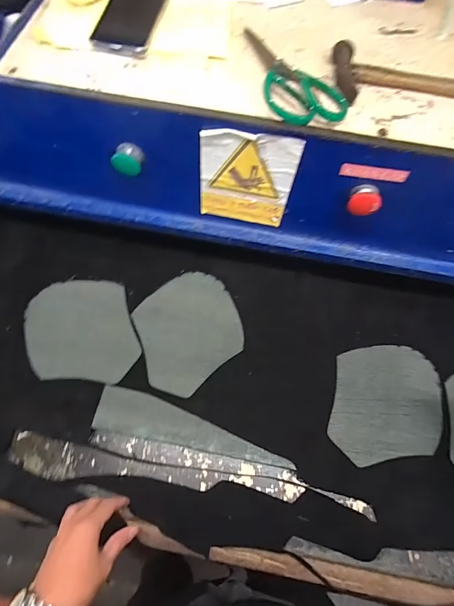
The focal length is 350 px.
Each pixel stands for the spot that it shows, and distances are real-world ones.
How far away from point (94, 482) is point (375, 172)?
61.1 centimetres

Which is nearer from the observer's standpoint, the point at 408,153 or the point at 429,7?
the point at 408,153

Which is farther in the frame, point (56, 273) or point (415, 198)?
point (56, 273)

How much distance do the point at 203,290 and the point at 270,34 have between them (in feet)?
1.320

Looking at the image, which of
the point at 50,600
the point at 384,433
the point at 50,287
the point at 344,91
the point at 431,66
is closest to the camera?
the point at 50,600

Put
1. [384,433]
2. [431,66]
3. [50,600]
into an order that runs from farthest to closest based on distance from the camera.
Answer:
[384,433], [431,66], [50,600]

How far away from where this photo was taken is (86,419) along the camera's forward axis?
572 mm

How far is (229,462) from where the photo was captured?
1.871 feet

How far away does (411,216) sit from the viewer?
0.508 m

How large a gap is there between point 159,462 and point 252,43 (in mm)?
638

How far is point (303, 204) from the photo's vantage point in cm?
51.5

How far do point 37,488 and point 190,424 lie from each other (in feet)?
0.839

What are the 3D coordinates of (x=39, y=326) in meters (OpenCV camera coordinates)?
(-0.331, 0.041, 0.617)

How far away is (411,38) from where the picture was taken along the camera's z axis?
50.4 centimetres

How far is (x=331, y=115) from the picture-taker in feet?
1.394

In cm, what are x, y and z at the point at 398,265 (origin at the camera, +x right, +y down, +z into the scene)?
(28.2, -6.1, 57.4)

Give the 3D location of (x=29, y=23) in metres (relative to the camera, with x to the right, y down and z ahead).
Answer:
(-0.256, -0.364, 0.455)

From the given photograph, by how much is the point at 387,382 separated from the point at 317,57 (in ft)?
1.680

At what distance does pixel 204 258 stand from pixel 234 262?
0.060 m

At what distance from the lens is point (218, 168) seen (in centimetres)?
47.8

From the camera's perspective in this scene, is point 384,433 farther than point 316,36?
Yes

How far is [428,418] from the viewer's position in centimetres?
57.8

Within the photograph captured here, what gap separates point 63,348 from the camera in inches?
23.83
